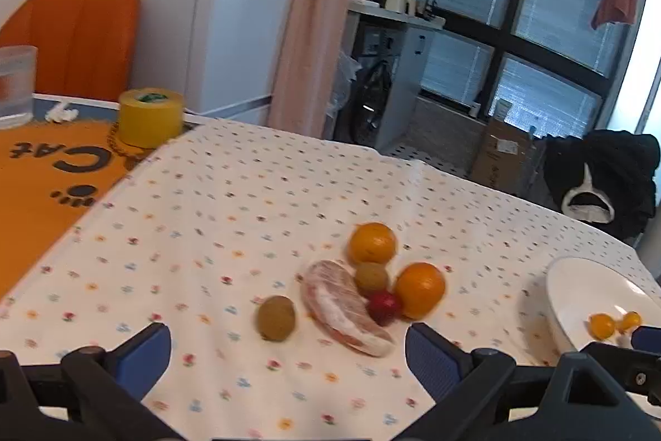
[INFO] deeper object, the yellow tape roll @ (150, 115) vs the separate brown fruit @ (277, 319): yellow tape roll
